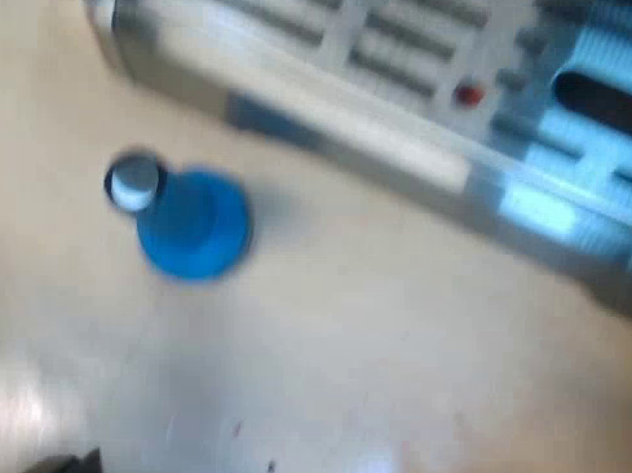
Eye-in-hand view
To reach the blue tamper at (190,221), does the coffee machine at (472,128) need to go left or right, judging by the image?
1: left
2: right
1
if the fingers only open to 20 mm, is the blue tamper at (190,221) too wide for them?
1: Yes
2: No
1
I need the image direction: is the coffee machine at (472,128) up or down from the blue tamper at (190,221) in this shot?
1: down
2: up
2
